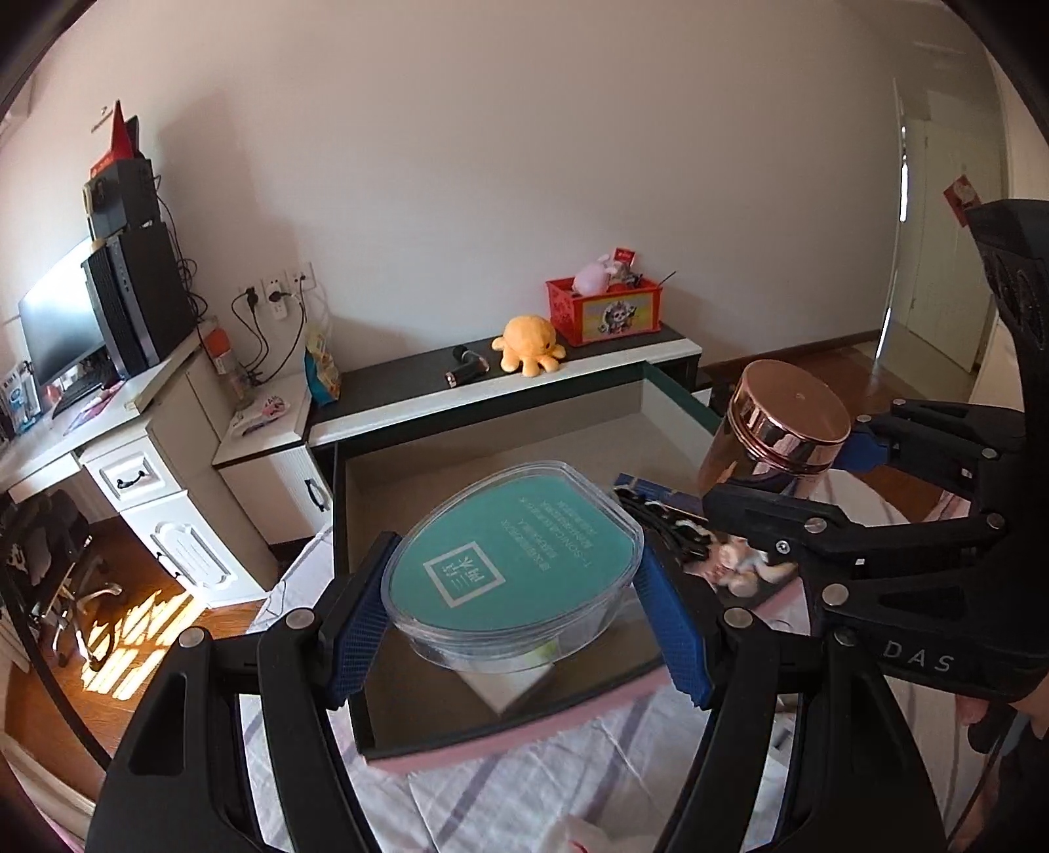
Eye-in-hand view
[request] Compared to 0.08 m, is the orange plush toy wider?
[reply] Yes.
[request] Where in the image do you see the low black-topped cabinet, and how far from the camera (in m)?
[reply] (499, 380), 1.084 m
